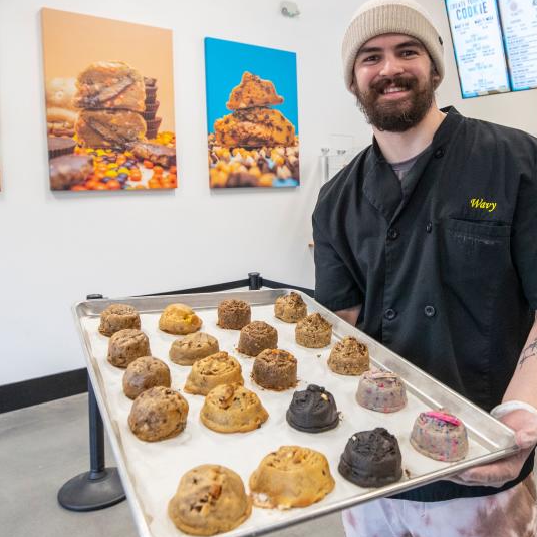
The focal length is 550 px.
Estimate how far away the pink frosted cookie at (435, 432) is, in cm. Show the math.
Edge pixels: (409, 437), (468, 437)
Real size ≈ 10.6 cm
Size in pixels = 468 − 409 = 59 px
Distance = focal length × real size / size in pixels = 550 × 10.6 / 59 = 98.8 cm
